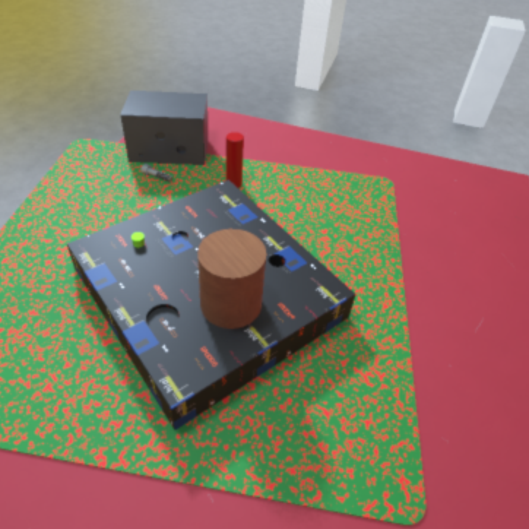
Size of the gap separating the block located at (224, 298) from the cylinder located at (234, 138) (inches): 1.0
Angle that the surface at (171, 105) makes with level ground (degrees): 0
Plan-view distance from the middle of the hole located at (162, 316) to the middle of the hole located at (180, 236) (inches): 3.7
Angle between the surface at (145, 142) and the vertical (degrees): 0
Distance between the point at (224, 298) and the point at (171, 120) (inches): 11.0
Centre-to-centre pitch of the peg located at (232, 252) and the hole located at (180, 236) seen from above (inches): 3.7
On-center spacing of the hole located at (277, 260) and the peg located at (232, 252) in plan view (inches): 2.5
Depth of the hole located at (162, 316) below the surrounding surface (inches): 0.2
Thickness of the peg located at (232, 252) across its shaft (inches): 2.0
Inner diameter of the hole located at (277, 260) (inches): 0.6
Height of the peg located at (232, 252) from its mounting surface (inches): 2.4
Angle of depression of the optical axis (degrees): 47
